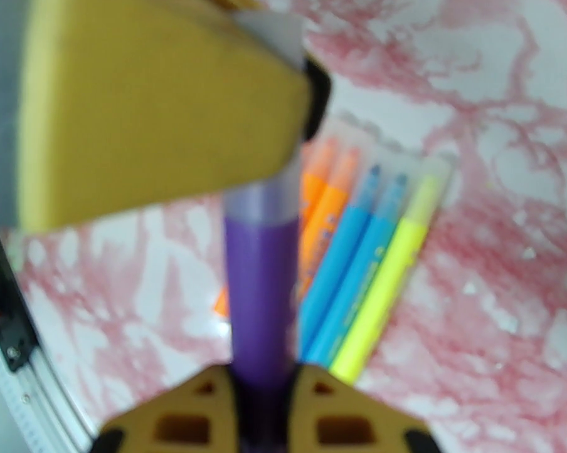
[request] I need to know which is nearer the camera, the spot at pixel (19, 408) or the spot at pixel (285, 378).
[reply] spot at pixel (285, 378)
[request] Estimate how far from the lens the spot at pixel (350, 209) is. Report lengths in centimetres. Leave out the unit.
[reply] 21.9
[request] Order the spot at pixel (108, 249) and the spot at pixel (510, 138) by distance to the camera: which is closest?
[reply] spot at pixel (510, 138)
[request] the depth at the spot at pixel (377, 258), in centimetres? Leave out the unit.
[reply] 21.0
[request] Find the depth of the spot at pixel (481, 171). Report lengths in centimetres. Leave out the unit.
[reply] 20.4
[request] What's the straight distance from the spot at pixel (510, 138) over to the spot at pixel (108, 249), in centimetres? Leave out the unit.
[reply] 28.7
[request] The spot at pixel (481, 171) to the spot at pixel (350, 209), how far, in centimetres? Leave out the unit.
[reply] 7.5
